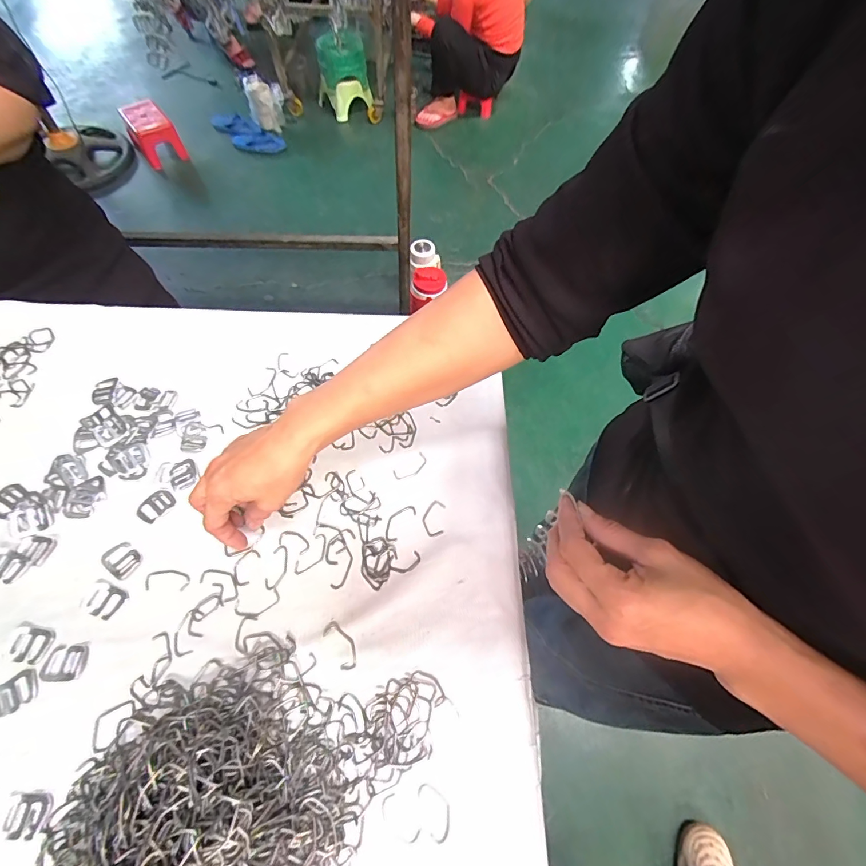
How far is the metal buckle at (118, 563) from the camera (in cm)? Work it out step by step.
Edges: (110, 573), (135, 548)
Real span ≈ 3.3 cm
Span in pixels = √((135 - 110)² + (573 - 548)²) = 35 px
Focal length ≈ 430 px
Depth = focal length × real span / span in pixels = 430 × 3.3 / 35 = 40.5 cm
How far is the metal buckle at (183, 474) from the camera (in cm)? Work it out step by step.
Edges: (185, 459), (185, 490)
Real span ≈ 3.1 cm
Span in pixels = 490 - 459 = 31 px
Depth = focal length × real span / span in pixels = 430 × 3.1 / 31 = 43.0 cm
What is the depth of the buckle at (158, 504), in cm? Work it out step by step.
Edges: (139, 518), (172, 493)
Real span ≈ 4.0 cm
Span in pixels = √((172 - 139)² + (518 - 493)²) = 41 px
Depth = focal length × real span / span in pixels = 430 × 4.0 / 41 = 42.0 cm
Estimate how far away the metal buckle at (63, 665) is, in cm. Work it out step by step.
Edges: (41, 667), (85, 666)
Real span ≈ 3.7 cm
Span in pixels = √((85 - 41)² + (667 - 666)²) = 44 px
Depth = focal length × real span / span in pixels = 430 × 3.7 / 44 = 36.2 cm
